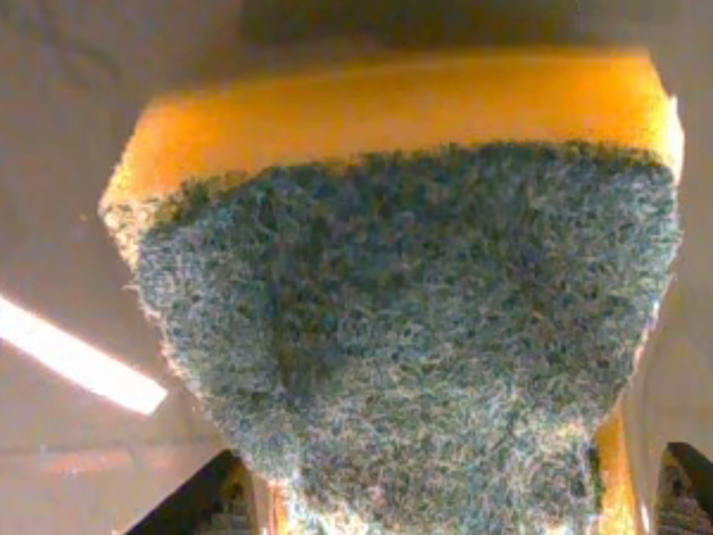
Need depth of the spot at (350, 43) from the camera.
About 8.6 centimeters from the camera.
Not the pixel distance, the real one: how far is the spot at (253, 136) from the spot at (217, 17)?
Best guess: 1.9 centimeters.
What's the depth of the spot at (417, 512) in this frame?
It's about 8.9 centimeters away.
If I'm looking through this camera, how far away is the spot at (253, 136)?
Close to 7.7 centimeters.
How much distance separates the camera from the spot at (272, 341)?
Depth: 7.8 centimeters.
